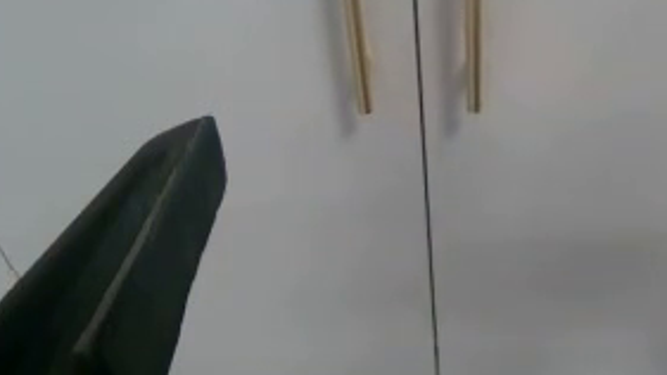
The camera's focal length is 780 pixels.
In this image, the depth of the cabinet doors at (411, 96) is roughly 56.9cm.
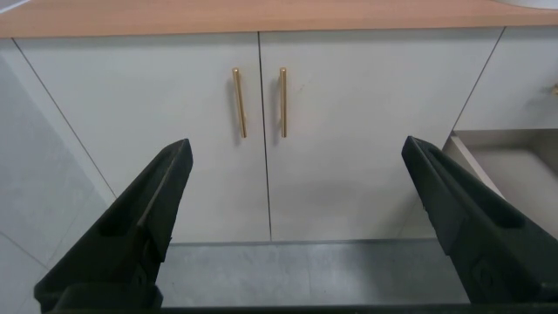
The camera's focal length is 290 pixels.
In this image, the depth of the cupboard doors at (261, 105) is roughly 52.8cm.
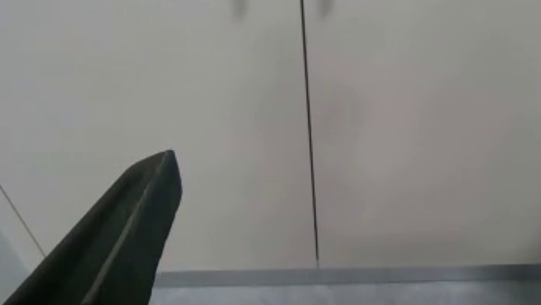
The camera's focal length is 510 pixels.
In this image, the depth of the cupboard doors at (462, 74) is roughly 51.4cm.
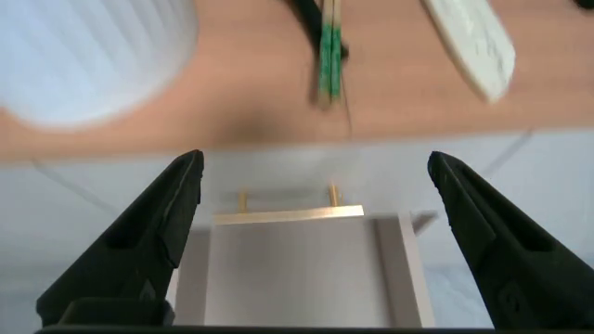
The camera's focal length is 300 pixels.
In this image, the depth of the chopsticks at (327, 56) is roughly 21.7cm.
